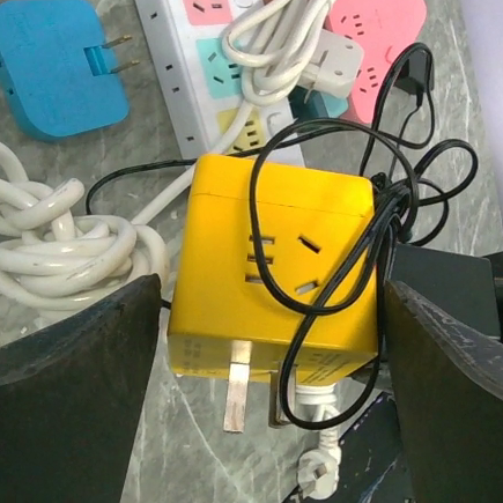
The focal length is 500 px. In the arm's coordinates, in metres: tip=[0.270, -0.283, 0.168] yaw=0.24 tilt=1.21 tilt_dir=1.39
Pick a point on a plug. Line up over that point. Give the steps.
Plug: pixel (50, 51)
Going straight down, the gripper lands at: (271, 287)
Error right in the picture ~ -0.022 m
Error up in the picture ~ 0.113 m
Picture right, in the arm's axes = (cos(yaw), sin(yaw)) = (cos(0.24), sin(0.24)) = (0.971, 0.238)
Picture up, in the arm's axes = (-sin(yaw), cos(yaw)) = (-0.238, 0.971)
Move = error right * picture right + error up * picture up = -0.022 * (0.971, 0.238) + 0.113 * (-0.238, 0.971) = (-0.048, 0.104) m
New position = tip + move = (0.270, -0.283) + (-0.048, 0.104) = (0.222, -0.179) m
Length of the move = sqrt((-0.048)**2 + 0.104**2) = 0.115 m
Already lined up (within 0.02 m)? 0.115 >= 0.02, so no
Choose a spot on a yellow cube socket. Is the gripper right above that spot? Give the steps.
Yellow cube socket: pixel (316, 207)
Going straight down, the gripper lands at: (271, 287)
Error right in the picture ~ 0.010 m
Error up in the picture ~ 0.024 m
Picture right, in the arm's axes = (cos(yaw), sin(yaw)) = (cos(0.24), sin(0.24)) = (0.971, 0.238)
Picture up, in the arm's axes = (-sin(yaw), cos(yaw)) = (-0.238, 0.971)
Move = error right * picture right + error up * picture up = 0.010 * (0.971, 0.238) + 0.024 * (-0.238, 0.971) = (0.004, 0.026) m
New position = tip + move = (0.270, -0.283) + (0.004, 0.026) = (0.274, -0.257) m
Length of the move = sqrt(0.004**2 + 0.026**2) = 0.026 m
Lined up (within 0.02 m)? 0.026 >= 0.02, so no
